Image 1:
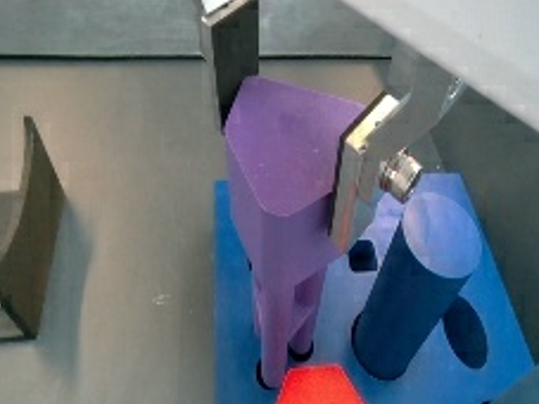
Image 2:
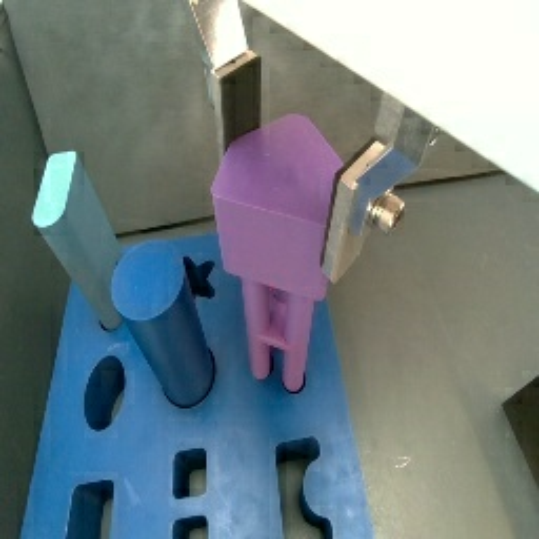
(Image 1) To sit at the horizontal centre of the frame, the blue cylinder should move left.
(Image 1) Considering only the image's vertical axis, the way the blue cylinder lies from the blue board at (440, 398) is up.
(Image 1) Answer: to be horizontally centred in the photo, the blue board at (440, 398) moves left.
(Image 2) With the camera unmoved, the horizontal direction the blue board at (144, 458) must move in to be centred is right.
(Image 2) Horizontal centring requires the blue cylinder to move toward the right.
